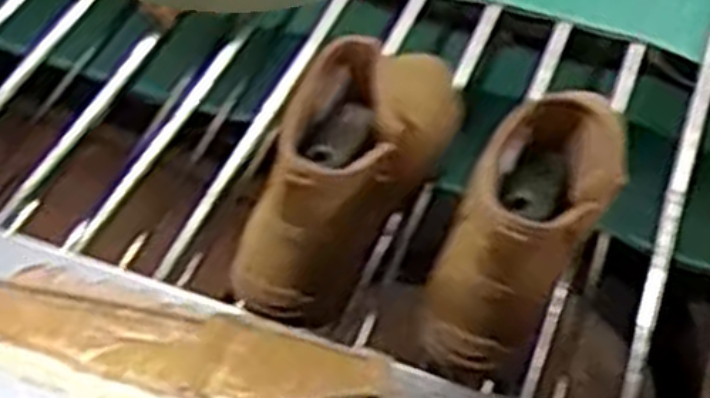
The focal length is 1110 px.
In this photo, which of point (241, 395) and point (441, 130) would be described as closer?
point (241, 395)

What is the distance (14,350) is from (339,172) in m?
0.250

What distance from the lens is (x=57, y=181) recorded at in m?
1.354

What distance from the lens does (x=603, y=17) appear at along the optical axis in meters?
1.216

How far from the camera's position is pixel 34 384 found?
73.2 centimetres

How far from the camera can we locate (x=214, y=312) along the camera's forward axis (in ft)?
2.593

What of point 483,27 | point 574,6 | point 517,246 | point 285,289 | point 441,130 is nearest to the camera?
point 517,246

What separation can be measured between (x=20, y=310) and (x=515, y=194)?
0.353m

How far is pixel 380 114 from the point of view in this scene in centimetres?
78.1

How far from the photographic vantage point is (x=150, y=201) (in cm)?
131.6

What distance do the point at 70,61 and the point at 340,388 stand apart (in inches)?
32.11

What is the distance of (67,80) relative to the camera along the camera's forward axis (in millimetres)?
1446

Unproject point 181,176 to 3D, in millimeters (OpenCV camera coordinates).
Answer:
(-220, -28, 1403)

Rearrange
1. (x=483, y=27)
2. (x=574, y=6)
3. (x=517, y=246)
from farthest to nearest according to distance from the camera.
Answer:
(x=574, y=6) > (x=483, y=27) > (x=517, y=246)

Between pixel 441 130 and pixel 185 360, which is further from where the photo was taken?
pixel 441 130

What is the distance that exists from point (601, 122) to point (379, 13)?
1.412 feet

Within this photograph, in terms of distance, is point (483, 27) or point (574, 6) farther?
point (574, 6)

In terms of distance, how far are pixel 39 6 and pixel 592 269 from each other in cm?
70.1

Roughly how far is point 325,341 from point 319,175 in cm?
13.1

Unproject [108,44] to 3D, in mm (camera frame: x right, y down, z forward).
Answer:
(-330, -207, 1478)

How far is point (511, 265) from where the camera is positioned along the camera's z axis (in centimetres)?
71.9

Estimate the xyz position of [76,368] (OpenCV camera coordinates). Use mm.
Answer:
(-187, 114, 743)

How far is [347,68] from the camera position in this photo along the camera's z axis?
0.768 meters
